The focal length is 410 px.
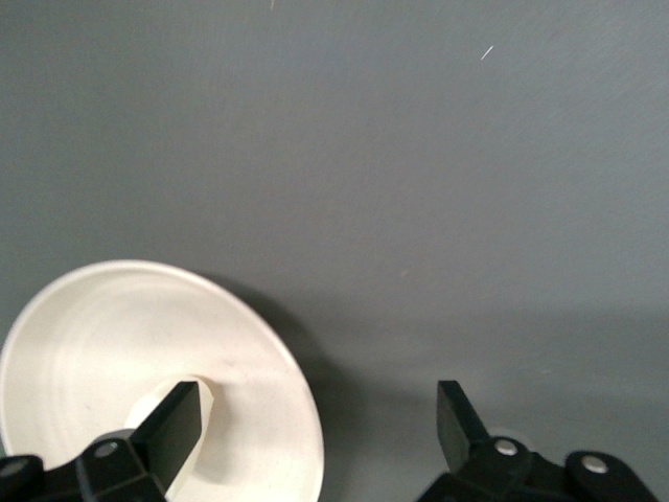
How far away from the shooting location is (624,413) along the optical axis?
212mm

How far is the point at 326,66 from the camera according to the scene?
0.207m

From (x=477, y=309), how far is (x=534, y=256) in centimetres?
4.0

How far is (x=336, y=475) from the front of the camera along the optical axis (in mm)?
245

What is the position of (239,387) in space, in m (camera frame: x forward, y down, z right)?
(0.236, 0.079, -0.057)

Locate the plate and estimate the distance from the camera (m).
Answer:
(125, 345), 0.245 m

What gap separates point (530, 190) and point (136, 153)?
21.5cm

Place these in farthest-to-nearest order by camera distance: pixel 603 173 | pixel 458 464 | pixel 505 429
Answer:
pixel 505 429 → pixel 603 173 → pixel 458 464

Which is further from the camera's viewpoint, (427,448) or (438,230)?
(427,448)

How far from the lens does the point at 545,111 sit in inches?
7.64

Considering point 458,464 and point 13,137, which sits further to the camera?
point 13,137

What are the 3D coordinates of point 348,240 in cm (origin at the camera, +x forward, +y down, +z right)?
(22.0, -0.7, 0.6)

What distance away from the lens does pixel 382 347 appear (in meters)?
0.227

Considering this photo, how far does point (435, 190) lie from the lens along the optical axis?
208 mm

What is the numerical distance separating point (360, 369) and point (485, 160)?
132mm

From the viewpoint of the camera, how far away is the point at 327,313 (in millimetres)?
228

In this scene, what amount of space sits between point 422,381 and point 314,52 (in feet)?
0.609

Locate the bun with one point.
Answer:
(206, 395)

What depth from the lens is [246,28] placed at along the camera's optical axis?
0.688ft
